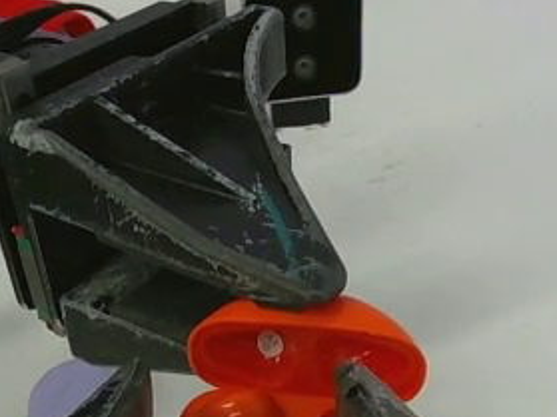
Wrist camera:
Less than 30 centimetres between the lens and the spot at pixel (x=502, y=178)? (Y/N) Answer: N
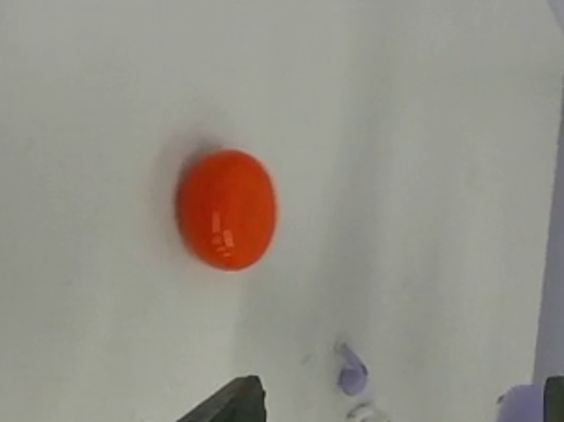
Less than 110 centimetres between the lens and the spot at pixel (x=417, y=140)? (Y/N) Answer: Y
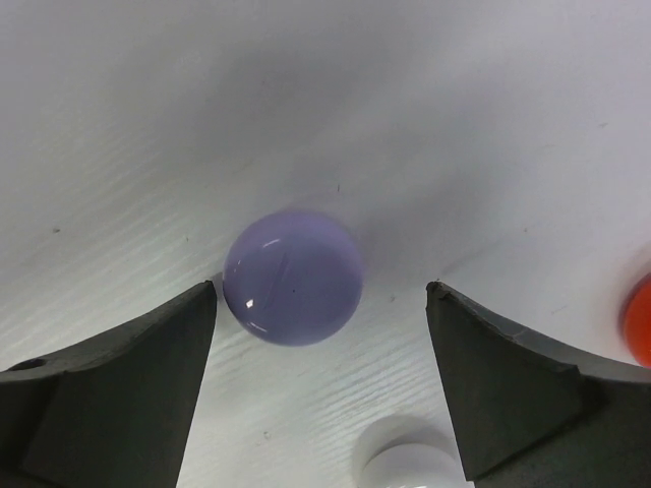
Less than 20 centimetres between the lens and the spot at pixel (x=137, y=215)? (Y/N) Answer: Y
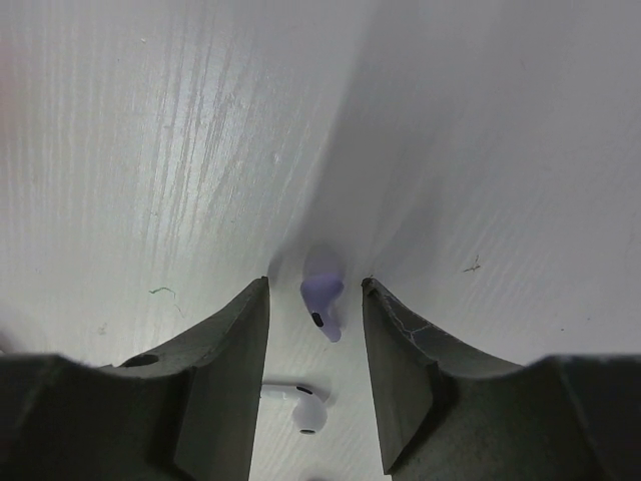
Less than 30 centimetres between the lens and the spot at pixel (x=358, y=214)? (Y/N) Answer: Y
